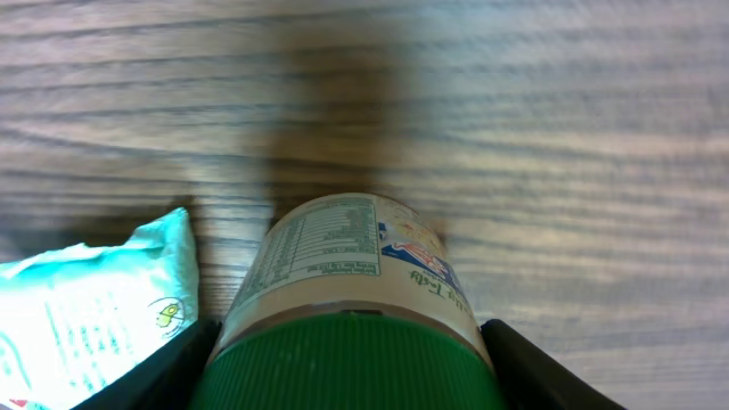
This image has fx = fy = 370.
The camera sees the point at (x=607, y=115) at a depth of 4.5 inches.
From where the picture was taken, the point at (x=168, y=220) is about 4.4 inches away.
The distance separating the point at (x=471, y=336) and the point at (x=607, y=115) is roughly 3.4 inches.
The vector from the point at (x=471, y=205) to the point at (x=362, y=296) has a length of 2.7 inches.
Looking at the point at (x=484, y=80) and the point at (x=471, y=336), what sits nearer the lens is the point at (x=471, y=336).
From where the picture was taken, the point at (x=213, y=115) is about 4.4 inches away.
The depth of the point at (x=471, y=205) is 4.9 inches.
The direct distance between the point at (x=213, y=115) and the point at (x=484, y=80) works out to 3.2 inches.
